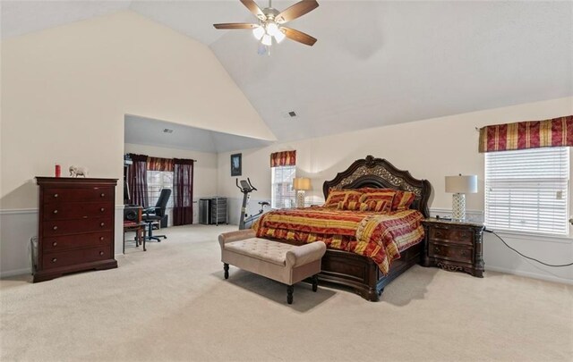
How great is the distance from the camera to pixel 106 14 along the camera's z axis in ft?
13.8

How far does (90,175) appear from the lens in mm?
4152

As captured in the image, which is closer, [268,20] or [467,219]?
[268,20]

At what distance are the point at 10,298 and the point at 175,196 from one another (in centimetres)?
539

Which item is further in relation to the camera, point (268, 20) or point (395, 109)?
point (395, 109)

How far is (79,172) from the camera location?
151 inches

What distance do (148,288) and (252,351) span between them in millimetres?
1823

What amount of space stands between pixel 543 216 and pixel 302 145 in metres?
4.56

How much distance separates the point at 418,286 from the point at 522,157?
96.0 inches

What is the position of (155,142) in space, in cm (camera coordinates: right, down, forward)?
(-377, -111, 773)

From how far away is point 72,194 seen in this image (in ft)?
11.8

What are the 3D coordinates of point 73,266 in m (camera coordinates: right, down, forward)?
(-2.86, 1.16, 3.62)

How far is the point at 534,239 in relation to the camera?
12.1 ft

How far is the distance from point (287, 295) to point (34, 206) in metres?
3.77

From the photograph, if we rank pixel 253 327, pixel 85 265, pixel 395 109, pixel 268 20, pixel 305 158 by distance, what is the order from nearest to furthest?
pixel 253 327, pixel 268 20, pixel 85 265, pixel 395 109, pixel 305 158

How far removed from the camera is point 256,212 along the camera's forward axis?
7.88 m

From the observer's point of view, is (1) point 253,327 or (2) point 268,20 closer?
(1) point 253,327

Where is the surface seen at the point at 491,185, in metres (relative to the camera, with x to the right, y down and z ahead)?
(3.11, 0.07, 4.08)

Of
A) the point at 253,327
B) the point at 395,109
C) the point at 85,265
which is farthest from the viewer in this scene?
the point at 395,109

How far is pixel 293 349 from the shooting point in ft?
6.62

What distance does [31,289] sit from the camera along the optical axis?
312cm

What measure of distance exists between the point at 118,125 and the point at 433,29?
15.9 feet

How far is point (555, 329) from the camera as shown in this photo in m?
2.30
